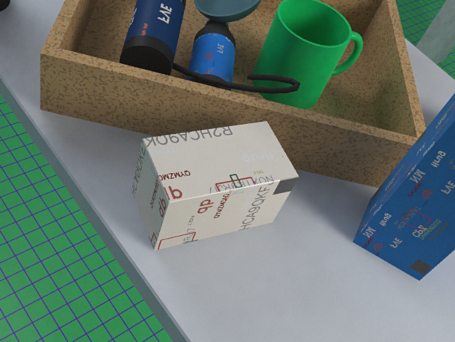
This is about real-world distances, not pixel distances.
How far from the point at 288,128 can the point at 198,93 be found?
0.326 feet

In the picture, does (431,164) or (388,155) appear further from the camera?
(388,155)

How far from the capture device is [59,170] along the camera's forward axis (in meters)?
0.534

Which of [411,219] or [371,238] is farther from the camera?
[371,238]

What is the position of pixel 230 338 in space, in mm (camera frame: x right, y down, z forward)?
(3, 141, 456)

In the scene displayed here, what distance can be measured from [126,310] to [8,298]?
0.232 metres

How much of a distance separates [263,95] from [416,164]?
24.1 centimetres

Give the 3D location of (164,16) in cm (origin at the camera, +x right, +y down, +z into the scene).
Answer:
(-6.5, -15.8, 55.5)

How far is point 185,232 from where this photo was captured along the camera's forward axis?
1.589 feet

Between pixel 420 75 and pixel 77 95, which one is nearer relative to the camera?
pixel 77 95

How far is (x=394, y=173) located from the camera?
539 millimetres

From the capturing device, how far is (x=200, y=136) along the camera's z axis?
19.07 inches

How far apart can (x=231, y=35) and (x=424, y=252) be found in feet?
1.061

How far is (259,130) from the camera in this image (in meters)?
0.509

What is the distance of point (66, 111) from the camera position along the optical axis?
1.820ft

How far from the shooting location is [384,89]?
0.677 metres

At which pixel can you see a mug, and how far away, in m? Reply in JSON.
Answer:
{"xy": [303, 53], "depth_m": 0.589}

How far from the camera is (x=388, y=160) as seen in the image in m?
0.578
